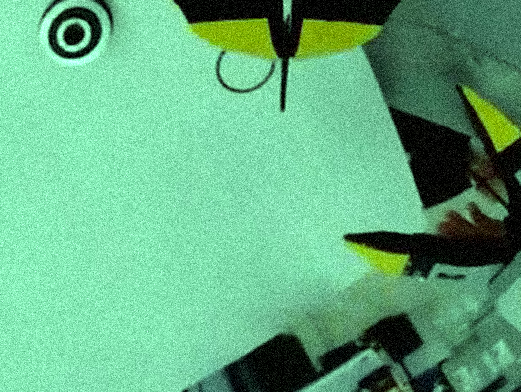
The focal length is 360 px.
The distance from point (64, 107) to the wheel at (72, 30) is 0.062 metres.
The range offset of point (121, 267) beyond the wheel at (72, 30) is 0.170 metres.
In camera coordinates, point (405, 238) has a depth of 0.239 metres.
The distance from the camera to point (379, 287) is 2.579 metres.
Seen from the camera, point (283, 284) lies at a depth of 0.474 metres.
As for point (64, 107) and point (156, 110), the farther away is point (156, 110).
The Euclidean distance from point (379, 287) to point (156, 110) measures 2.657 metres.
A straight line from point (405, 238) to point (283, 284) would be 0.262 metres long.
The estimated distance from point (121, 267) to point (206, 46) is 0.226 metres.
